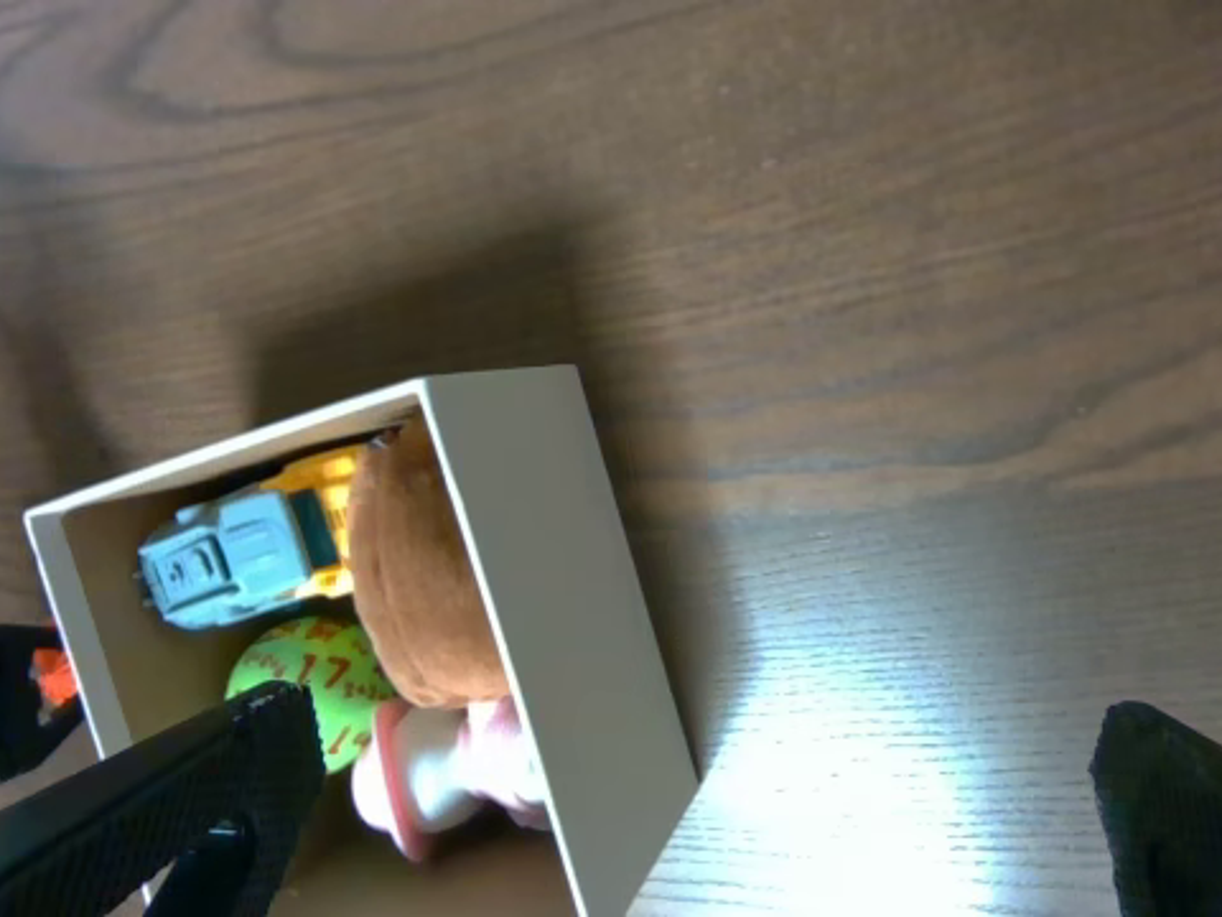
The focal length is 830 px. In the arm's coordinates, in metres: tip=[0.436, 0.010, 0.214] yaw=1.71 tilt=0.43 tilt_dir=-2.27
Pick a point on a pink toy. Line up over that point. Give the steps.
Pink toy: pixel (449, 760)
Spot straight below the gripper: (879, 483)
Gap right in the picture ≈ -0.160 m
Gap up in the picture ≈ -0.115 m
Picture right, in the arm's axes = (cos(yaw), sin(yaw)) = (cos(1.71), sin(1.71)) = (-0.139, 0.990)
Picture up, in the arm's axes = (-sin(yaw), cos(yaw)) = (-0.990, -0.139)
Move = gap right × picture right + gap up × picture up = -0.160 × (-0.139, 0.990) + (-0.115) × (-0.990, -0.139) = (0.136, -0.142) m
New position = tip + move = (0.436, 0.010) + (0.136, -0.142) = (0.572, -0.132) m
Length of the move = √(0.136² + (-0.142)²) = 0.197 m
Lined up to begin with (within 0.02 m)? 0.197 ≥ 0.02, so no
